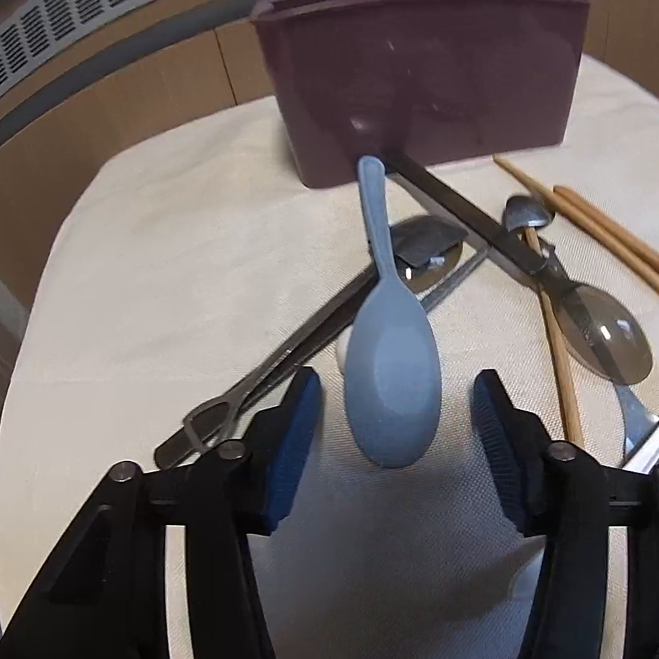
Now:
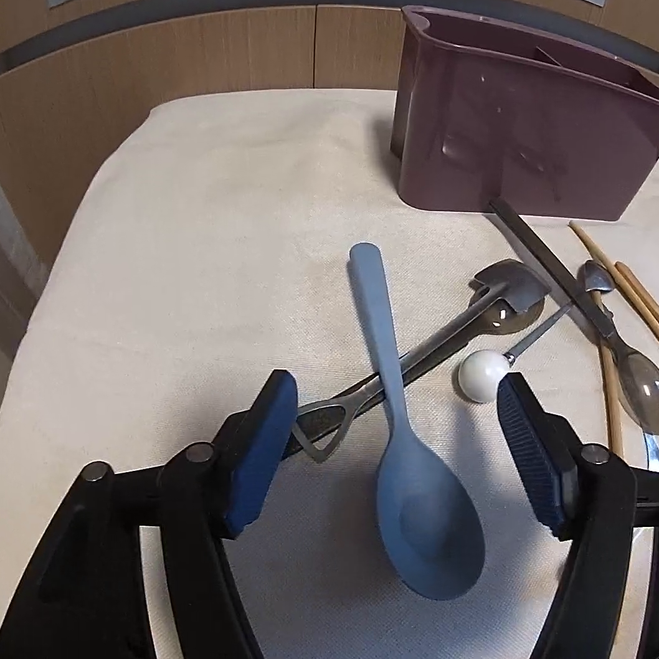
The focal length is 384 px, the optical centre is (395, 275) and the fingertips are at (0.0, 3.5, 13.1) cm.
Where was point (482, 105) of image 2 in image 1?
[353, 65]
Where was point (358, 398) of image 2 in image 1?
[240, 392]
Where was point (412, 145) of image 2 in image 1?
[291, 126]
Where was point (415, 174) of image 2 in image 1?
[304, 155]
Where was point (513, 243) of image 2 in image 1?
[418, 197]
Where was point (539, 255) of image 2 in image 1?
[445, 201]
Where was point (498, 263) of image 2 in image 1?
[402, 221]
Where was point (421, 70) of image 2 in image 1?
[272, 50]
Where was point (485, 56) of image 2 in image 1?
[326, 11]
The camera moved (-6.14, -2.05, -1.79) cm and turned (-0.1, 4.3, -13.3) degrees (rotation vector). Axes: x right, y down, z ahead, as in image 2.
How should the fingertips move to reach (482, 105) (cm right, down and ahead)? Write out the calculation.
In image 1: (353, 65)
Lens distortion: too large to triangulate
Estimated depth ≈ 17.8 cm
Right of the camera ≈ 4.4 cm
Down from the camera ≈ -8.6 cm
Offset = (right, down, depth) − fingertips = (4.4, -8.6, 17.8) − (0.0, 3.5, 13.1) = (4.4, -12.1, 4.7) cm
Between the fingers? no
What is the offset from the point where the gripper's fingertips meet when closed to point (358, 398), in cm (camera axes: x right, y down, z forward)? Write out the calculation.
In image 1: (240, 392)
Lens distortion: too large to triangulate
Estimated depth ≈ 14.6 cm
Right of the camera ≈ -1.4 cm
Down from the camera ≈ 4.9 cm
Offset = (right, down, depth) − fingertips = (-1.4, 4.9, 14.6) − (0.0, 3.5, 13.1) = (-1.4, 1.4, 1.5) cm
Between the fingers? maybe
